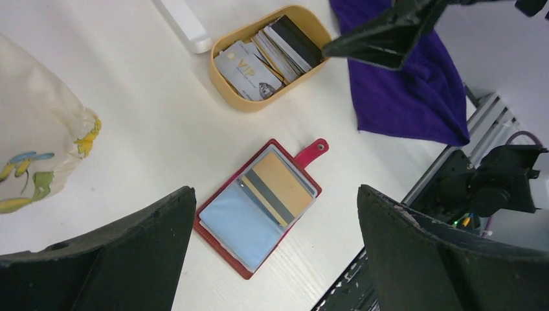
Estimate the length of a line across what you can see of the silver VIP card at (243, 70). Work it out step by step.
True span: about 8.5 cm
Opposite edges: (224, 50), (269, 96)
Span in pixels = sqrt((269 - 224)^2 + (96 - 50)^2) = 64 px
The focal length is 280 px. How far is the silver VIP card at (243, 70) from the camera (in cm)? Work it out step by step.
Depth = focal length * true span / span in pixels = 280 * 8.5 / 64 = 37.2 cm
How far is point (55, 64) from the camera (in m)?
0.318
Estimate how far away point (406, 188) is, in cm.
45.8
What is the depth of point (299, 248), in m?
0.371
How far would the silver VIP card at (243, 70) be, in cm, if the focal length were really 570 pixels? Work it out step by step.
Depth = focal length * true span / span in pixels = 570 * 8.5 / 64 = 75.7 cm
